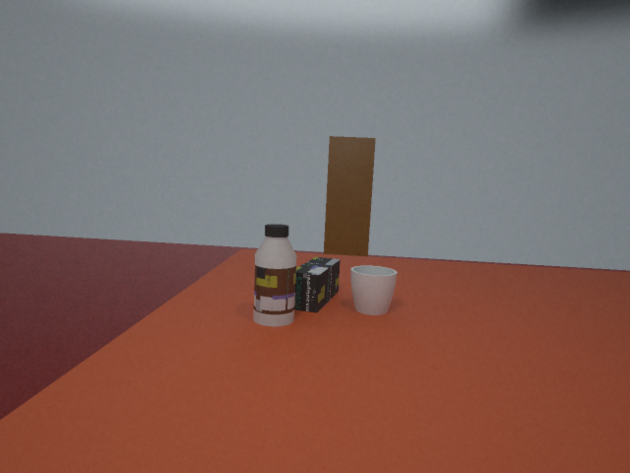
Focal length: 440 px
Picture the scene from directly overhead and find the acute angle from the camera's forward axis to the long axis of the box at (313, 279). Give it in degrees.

approx. 17°

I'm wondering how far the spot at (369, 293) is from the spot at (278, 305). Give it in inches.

approx. 5 inches

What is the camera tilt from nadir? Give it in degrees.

approx. 82°

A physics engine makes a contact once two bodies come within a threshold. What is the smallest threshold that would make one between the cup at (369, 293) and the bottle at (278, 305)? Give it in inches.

approx. 3 inches

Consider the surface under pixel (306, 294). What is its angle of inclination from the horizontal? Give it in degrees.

approx. 90°

